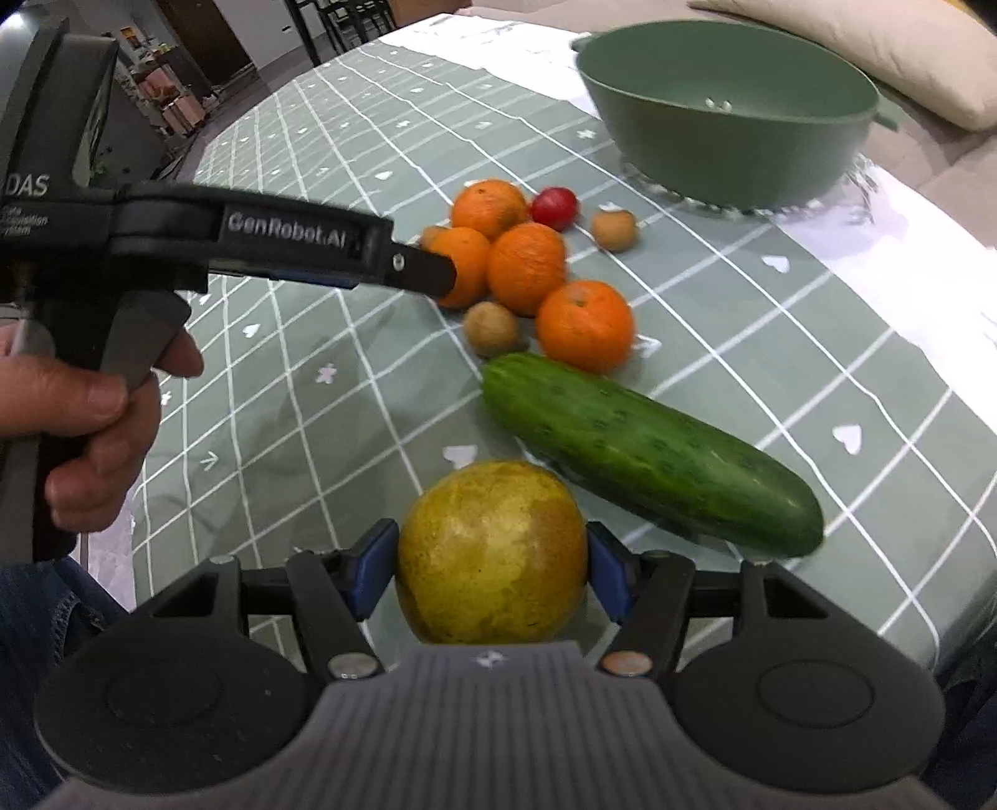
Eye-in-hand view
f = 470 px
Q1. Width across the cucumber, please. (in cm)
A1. 3.6

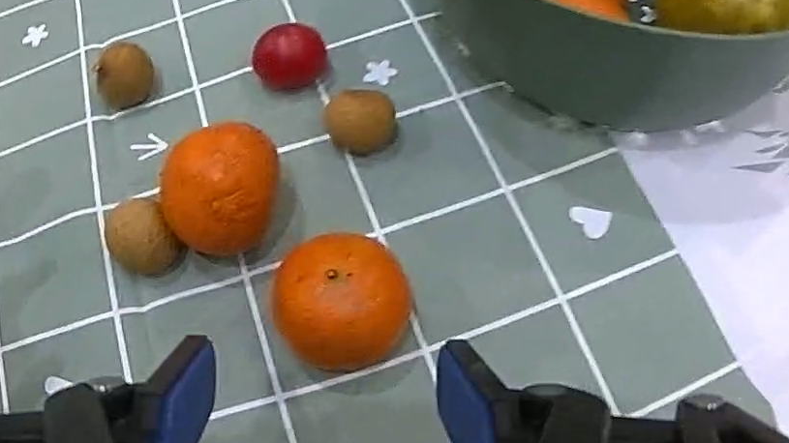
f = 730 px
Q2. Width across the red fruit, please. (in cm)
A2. 3.0

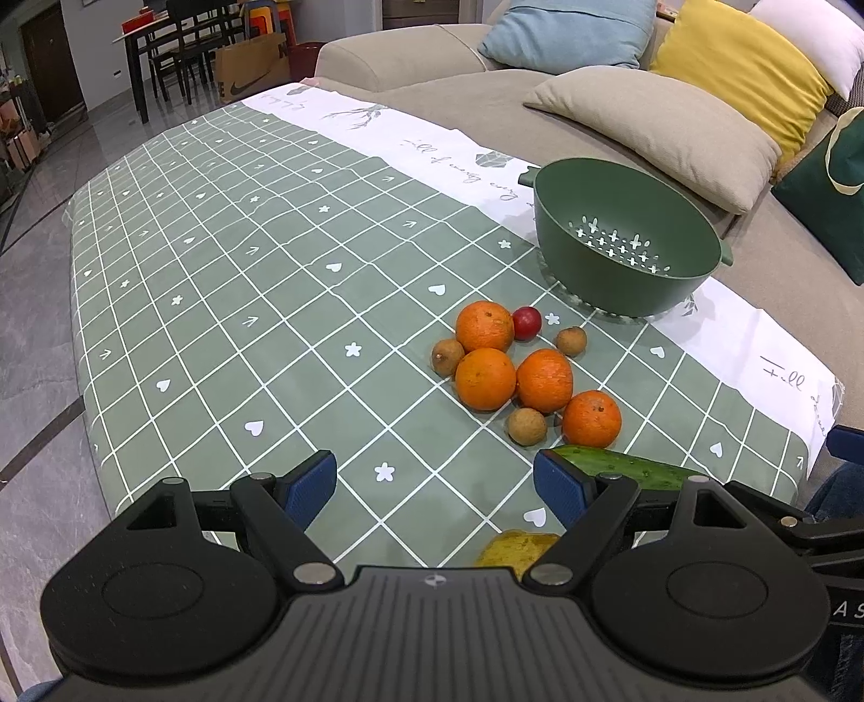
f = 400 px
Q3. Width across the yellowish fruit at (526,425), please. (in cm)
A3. 2.8

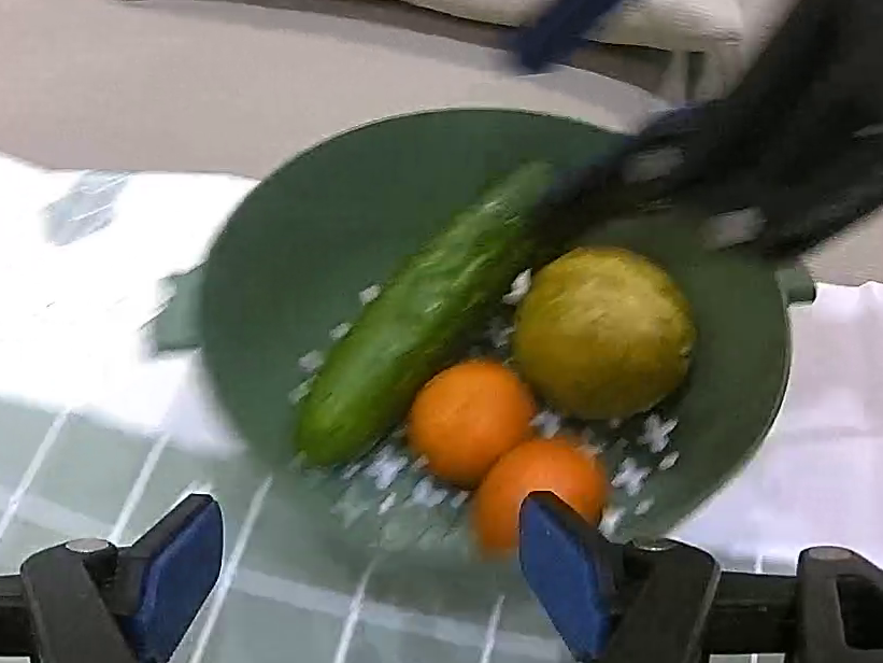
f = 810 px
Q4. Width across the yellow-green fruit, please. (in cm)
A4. 6.7

